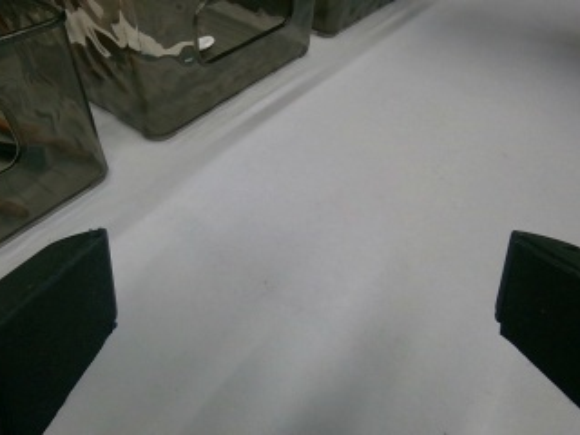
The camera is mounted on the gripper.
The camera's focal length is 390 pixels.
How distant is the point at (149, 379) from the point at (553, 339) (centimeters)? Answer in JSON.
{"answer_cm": 11.8}
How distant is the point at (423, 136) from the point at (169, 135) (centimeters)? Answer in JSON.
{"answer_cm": 14.8}
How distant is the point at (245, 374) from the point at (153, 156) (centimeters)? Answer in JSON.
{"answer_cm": 12.4}
